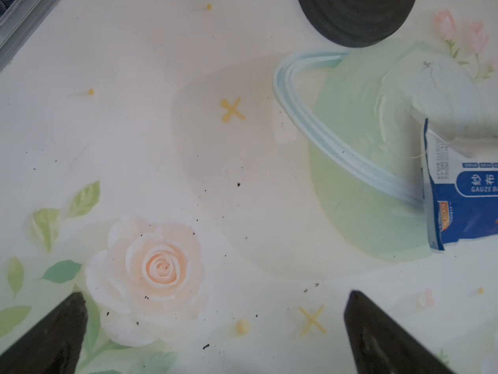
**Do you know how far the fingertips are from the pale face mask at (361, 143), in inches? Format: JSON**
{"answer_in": 8.2}

